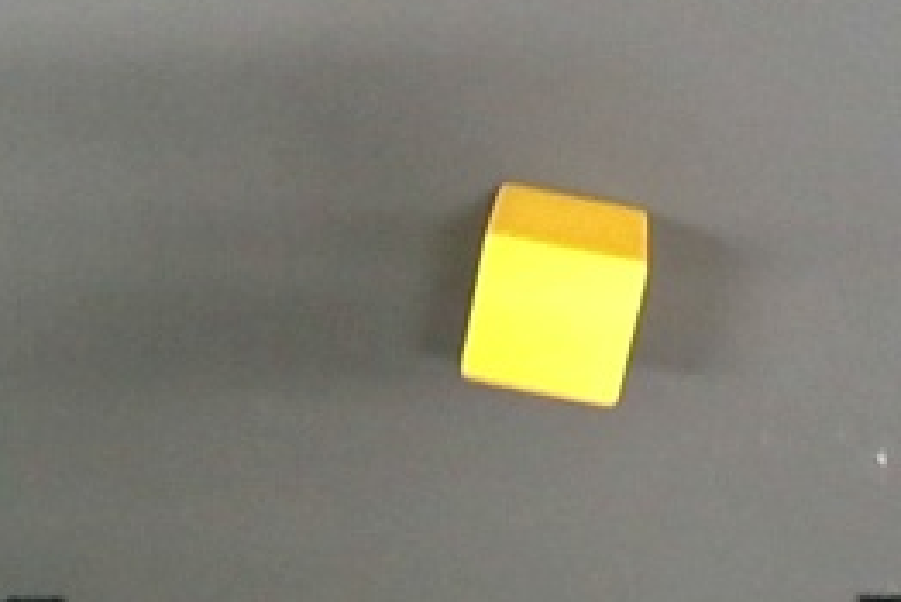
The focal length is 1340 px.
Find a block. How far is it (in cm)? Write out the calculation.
Location: (558, 297)
Opposite edges: (538, 395), (578, 196)
Size in pixels = √((578 − 538)² + (395 − 196)²) = 203 px
True size ≈ 6.6 cm
Distance from the camera = focal length × true size / size in pixels = 1340 × 6.6 / 203 = 43.6 cm
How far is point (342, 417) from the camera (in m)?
0.477
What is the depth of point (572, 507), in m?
0.480
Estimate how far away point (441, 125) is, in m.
0.443
